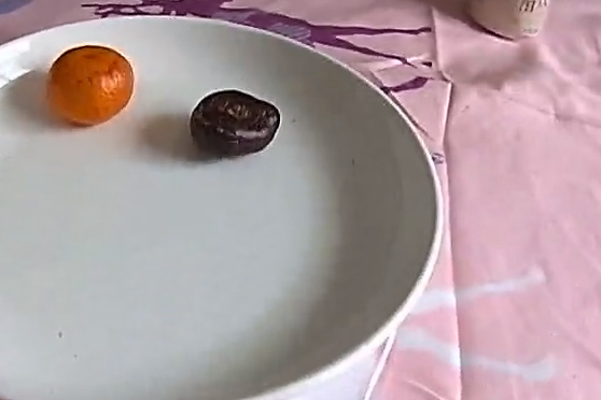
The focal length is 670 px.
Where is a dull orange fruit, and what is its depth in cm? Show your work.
Location: (94, 76)
Endpoints: (47, 85), (134, 85)
Apparent span = 134 - 47 = 87 px
Real span ≈ 4.4 cm
Depth = focal length · real span / apparent span = 670 · 4.4 / 87 = 33.9 cm
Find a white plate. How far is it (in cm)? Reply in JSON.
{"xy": [87, 275], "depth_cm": 26.9}
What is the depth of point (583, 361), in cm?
24.9
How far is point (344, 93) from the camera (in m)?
0.330
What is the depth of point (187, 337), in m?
0.250
